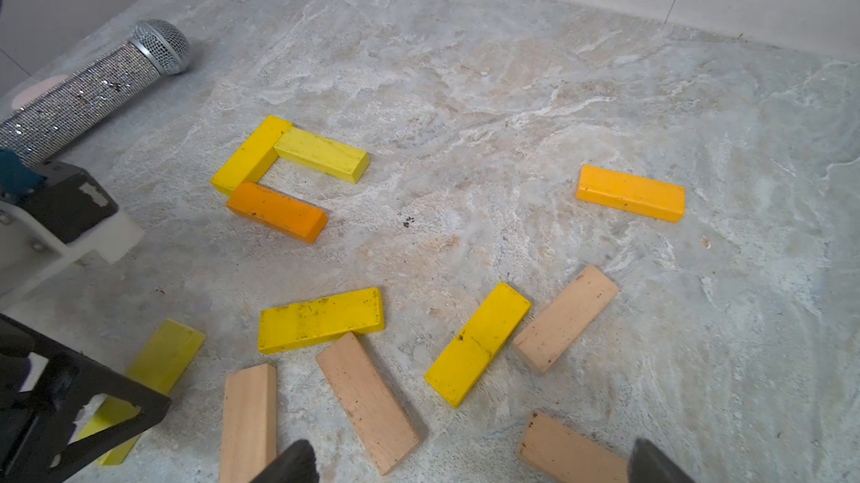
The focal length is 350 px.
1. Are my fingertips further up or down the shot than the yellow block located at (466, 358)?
down
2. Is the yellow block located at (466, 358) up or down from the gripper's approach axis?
down
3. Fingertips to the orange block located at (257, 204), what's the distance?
30.5 centimetres
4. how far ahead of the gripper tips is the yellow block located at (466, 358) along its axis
12.8 centimetres
